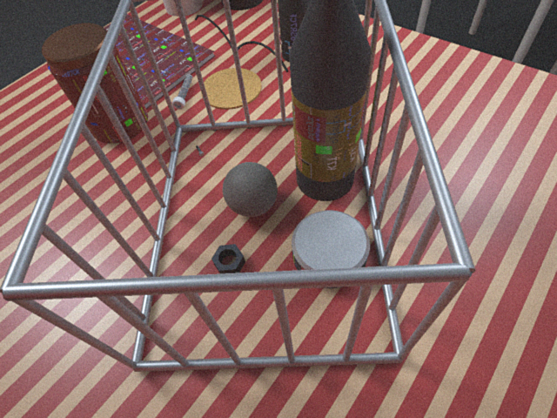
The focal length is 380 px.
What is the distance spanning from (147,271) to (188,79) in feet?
1.145

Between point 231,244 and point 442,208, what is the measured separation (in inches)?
10.45

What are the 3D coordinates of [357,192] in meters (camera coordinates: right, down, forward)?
(0.101, -0.022, 0.493)

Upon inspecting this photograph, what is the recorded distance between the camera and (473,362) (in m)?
0.370

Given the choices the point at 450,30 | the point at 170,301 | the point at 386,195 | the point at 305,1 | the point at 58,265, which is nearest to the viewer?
the point at 386,195

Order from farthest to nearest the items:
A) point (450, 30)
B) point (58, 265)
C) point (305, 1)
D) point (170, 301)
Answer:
point (450, 30), point (305, 1), point (58, 265), point (170, 301)

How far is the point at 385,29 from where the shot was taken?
1.118ft

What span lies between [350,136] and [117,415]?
1.179ft

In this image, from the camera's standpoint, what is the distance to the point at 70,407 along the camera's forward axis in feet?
1.229

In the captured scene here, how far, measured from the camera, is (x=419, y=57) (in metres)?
0.638

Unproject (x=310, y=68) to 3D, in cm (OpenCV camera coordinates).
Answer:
(2.8, -12.4, 33.7)

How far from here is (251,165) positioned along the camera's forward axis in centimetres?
44.7

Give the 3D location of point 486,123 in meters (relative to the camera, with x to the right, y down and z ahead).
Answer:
(0.296, -0.122, 0.544)

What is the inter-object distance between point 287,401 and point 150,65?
575mm

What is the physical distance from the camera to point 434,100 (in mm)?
578

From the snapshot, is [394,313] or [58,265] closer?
[394,313]

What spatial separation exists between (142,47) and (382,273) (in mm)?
665

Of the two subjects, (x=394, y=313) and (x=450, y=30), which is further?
(x=450, y=30)

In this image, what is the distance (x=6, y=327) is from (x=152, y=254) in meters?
0.174

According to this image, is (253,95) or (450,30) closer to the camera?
(253,95)

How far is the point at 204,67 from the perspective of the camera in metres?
0.668

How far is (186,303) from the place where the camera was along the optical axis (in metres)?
0.426

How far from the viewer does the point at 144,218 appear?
422 mm
